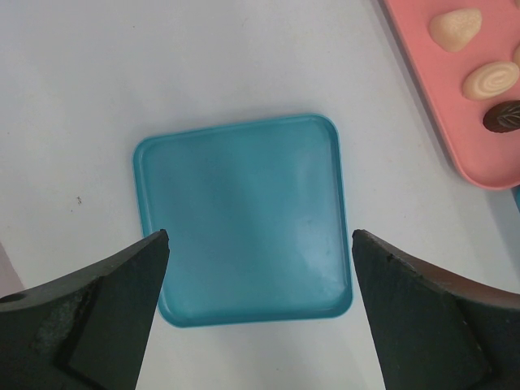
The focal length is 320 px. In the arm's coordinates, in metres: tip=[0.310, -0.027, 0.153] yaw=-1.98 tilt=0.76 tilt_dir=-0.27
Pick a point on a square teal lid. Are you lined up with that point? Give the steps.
Square teal lid: at (244, 197)
Spot straight below the gripper: (280, 196)
Gap right in the image ~ -0.033 m
Gap up in the image ~ -0.001 m
Image right, in the arm's axes = (cos(yaw), sin(yaw)) = (cos(-1.98), sin(-1.98)) = (-0.398, -0.917)
Image up, in the arm's axes = (-sin(yaw), cos(yaw)) = (0.917, -0.398)
Move = gap right * image right + gap up * image up = -0.033 * (-0.398, -0.917) + (-0.001) * (0.917, -0.398) = (0.012, 0.031) m
Target = tip + move = (0.310, -0.027) + (0.012, 0.031) = (0.322, 0.004) m
Distance to move = sqrt(0.012**2 + 0.031**2) = 0.033 m
Lined up (within 0.02 m)? 0.033 >= 0.02, so no
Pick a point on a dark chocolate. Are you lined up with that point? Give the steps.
Dark chocolate: at (502, 117)
Spot straight below the gripper: (280, 196)
Gap right in the image ~ 0.177 m
Gap up in the image ~ 0.067 m
Image right, in the arm's axes = (cos(yaw), sin(yaw)) = (cos(-1.98), sin(-1.98)) = (-0.398, -0.917)
Image up, in the arm's axes = (-sin(yaw), cos(yaw)) = (0.917, -0.398)
Move = gap right * image right + gap up * image up = 0.177 * (-0.398, -0.917) + 0.067 * (0.917, -0.398) = (-0.009, -0.189) m
Target = tip + move = (0.310, -0.027) + (-0.009, -0.189) = (0.301, -0.216) m
Distance to move = sqrt((-0.009)**2 + (-0.189)**2) = 0.189 m
Lined up (within 0.02 m)? 0.189 >= 0.02, so no
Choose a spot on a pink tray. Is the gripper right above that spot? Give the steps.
Pink tray: at (486, 156)
Spot straight below the gripper: (280, 196)
Gap right in the image ~ 0.174 m
Gap up in the image ~ 0.036 m
Image right, in the arm's axes = (cos(yaw), sin(yaw)) = (cos(-1.98), sin(-1.98)) = (-0.398, -0.917)
Image up, in the arm's axes = (-sin(yaw), cos(yaw)) = (0.917, -0.398)
Move = gap right * image right + gap up * image up = 0.174 * (-0.398, -0.917) + 0.036 * (0.917, -0.398) = (-0.036, -0.174) m
Target = tip + move = (0.310, -0.027) + (-0.036, -0.174) = (0.274, -0.201) m
Distance to move = sqrt((-0.036)**2 + (-0.174)**2) = 0.178 m
Lined up (within 0.02 m)? 0.178 >= 0.02, so no
